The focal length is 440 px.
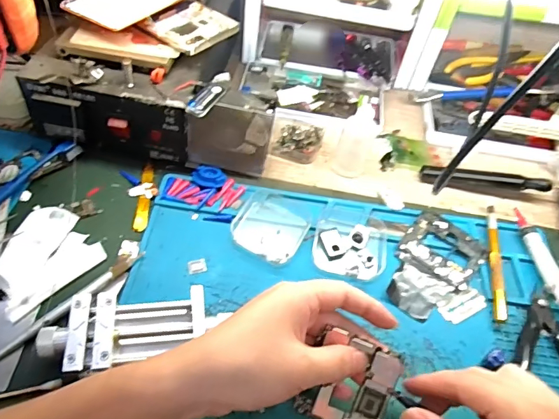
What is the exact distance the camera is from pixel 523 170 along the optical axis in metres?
0.512

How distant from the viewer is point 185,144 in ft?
1.412

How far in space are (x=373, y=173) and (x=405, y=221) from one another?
7.5 cm

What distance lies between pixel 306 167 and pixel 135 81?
0.654 feet

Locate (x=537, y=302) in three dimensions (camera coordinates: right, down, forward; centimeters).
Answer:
(21.6, 7.7, 39.6)

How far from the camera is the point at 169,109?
389 mm

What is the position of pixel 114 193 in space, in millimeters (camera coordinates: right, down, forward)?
(-165, -16, 424)

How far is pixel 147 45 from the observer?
0.406 m

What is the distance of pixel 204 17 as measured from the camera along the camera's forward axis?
0.439 m

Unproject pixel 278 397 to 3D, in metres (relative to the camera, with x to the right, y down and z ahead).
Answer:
(-0.002, 0.108, 0.259)

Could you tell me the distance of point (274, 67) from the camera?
578 millimetres

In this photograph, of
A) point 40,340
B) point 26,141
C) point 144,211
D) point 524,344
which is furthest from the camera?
point 26,141

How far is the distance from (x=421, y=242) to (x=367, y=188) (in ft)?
0.273

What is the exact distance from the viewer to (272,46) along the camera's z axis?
633 mm

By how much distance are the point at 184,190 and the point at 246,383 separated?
0.224m

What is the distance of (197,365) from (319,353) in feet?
0.249

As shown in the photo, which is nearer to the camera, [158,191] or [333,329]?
[333,329]

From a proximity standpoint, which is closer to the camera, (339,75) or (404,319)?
(404,319)

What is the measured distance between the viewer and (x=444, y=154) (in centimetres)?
51.8

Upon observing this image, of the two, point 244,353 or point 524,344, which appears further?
point 524,344

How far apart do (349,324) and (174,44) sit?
290 millimetres

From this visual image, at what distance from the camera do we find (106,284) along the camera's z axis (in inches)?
13.90

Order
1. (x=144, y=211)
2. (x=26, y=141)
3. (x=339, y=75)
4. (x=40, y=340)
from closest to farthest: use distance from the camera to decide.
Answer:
(x=40, y=340) → (x=144, y=211) → (x=26, y=141) → (x=339, y=75)
